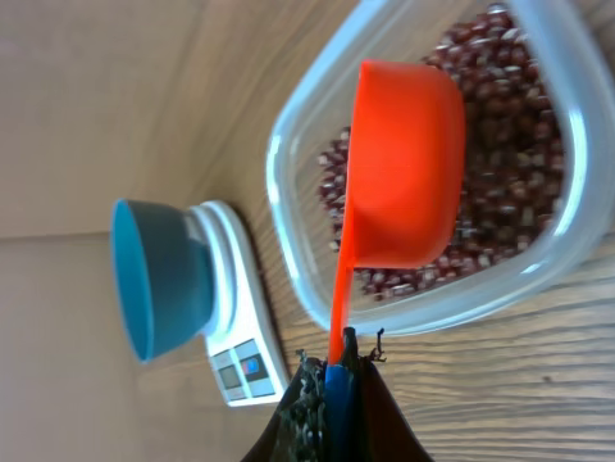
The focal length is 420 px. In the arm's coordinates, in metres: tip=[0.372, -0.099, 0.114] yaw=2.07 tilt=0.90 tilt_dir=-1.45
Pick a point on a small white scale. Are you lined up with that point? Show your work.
Small white scale: at (249, 371)
Going straight down, the gripper lands at: (578, 287)
Gap right in the picture ~ -0.298 m
Gap up in the picture ~ -0.151 m
Picture right, in the arm's axes = (cos(yaw), sin(yaw)) = (cos(2.07), sin(2.07)) = (-0.479, 0.878)
Picture up, in the arm's axes = (-sin(yaw), cos(yaw)) = (-0.878, -0.479)
Move = gap right * picture right + gap up * picture up = -0.298 * (-0.479, 0.878) + (-0.151) * (-0.878, -0.479) = (0.275, -0.189) m
Target = tip + move = (0.372, -0.099) + (0.275, -0.189) = (0.647, -0.288) m
Distance to move = sqrt(0.275**2 + (-0.189)**2) = 0.334 m
Lined up (within 0.02 m)? 0.334 >= 0.02, so no
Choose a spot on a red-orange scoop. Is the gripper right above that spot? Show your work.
Red-orange scoop: at (406, 148)
Going straight down, the gripper lands at: (578, 287)
Gap right in the picture ~ -0.003 m
Gap up in the picture ~ 0.053 m
Picture right, in the arm's axes = (cos(yaw), sin(yaw)) = (cos(2.07), sin(2.07)) = (-0.479, 0.878)
Picture up, in the arm's axes = (-sin(yaw), cos(yaw)) = (-0.878, -0.479)
Move = gap right * picture right + gap up * picture up = -0.003 * (-0.479, 0.878) + 0.053 * (-0.878, -0.479) = (-0.045, -0.028) m
Target = tip + move = (0.372, -0.099) + (-0.045, -0.028) = (0.327, -0.127) m
Distance to move = sqrt((-0.045)**2 + (-0.028)**2) = 0.053 m
Lined up (within 0.02 m)? 0.053 >= 0.02, so no
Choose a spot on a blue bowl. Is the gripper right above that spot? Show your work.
Blue bowl: at (162, 261)
Going straight down, the gripper lands at: (578, 287)
Gap right in the picture ~ -0.300 m
Gap up in the picture ~ -0.029 m (as if seen from straight overhead; perspective puts the point's pixel above the landing spot)
Picture right, in the arm's axes = (cos(yaw), sin(yaw)) = (cos(2.07), sin(2.07)) = (-0.479, 0.878)
Picture up, in the arm's axes = (-sin(yaw), cos(yaw)) = (-0.878, -0.479)
Move = gap right * picture right + gap up * picture up = -0.300 * (-0.479, 0.878) + (-0.029) * (-0.878, -0.479) = (0.169, -0.250) m
Target = tip + move = (0.372, -0.099) + (0.169, -0.250) = (0.541, -0.349) m
Distance to move = sqrt(0.169**2 + (-0.250)**2) = 0.302 m
Lined up (within 0.02 m)? 0.302 >= 0.02, so no
